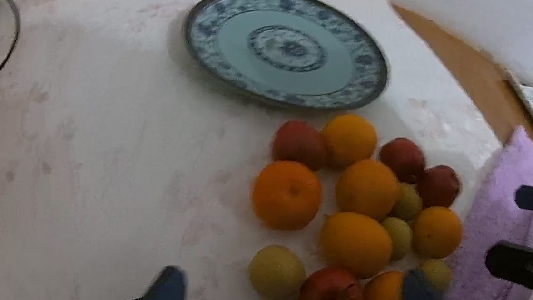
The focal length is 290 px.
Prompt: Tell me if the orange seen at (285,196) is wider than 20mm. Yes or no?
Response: Yes.

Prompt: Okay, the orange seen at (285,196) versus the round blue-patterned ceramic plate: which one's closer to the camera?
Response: The orange.

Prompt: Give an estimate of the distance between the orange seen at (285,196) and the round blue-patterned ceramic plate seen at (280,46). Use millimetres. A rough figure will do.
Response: 157mm.

